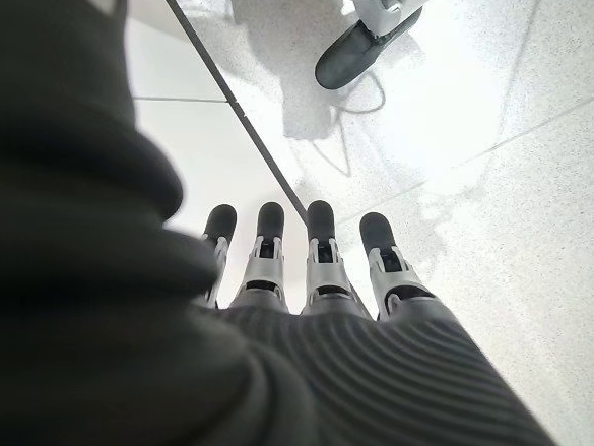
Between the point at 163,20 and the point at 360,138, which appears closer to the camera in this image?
the point at 163,20

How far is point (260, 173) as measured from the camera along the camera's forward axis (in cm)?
49.1

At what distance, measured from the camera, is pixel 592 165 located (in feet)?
1.623

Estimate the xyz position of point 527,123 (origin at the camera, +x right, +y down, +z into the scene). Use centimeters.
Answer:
(35.2, -15.3, 49.7)

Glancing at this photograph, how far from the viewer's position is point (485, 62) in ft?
1.584

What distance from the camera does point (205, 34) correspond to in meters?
0.552

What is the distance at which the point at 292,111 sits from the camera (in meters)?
0.570

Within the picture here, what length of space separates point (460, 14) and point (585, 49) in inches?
6.98

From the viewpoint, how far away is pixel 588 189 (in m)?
0.507

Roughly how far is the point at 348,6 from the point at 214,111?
0.911ft

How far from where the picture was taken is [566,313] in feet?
1.893

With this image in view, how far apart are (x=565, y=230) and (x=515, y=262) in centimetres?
8.8

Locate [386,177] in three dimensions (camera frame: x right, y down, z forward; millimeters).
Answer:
(162, -84, 572)

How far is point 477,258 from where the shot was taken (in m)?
0.582

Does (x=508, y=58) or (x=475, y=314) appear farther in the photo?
(x=475, y=314)

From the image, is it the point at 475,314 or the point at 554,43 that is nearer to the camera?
the point at 554,43

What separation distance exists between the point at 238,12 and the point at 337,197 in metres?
0.380

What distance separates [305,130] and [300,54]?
0.129 m

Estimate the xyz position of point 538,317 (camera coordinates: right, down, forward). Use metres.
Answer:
(0.434, 0.170, 0.591)

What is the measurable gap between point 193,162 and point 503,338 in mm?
649

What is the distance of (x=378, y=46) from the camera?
465mm
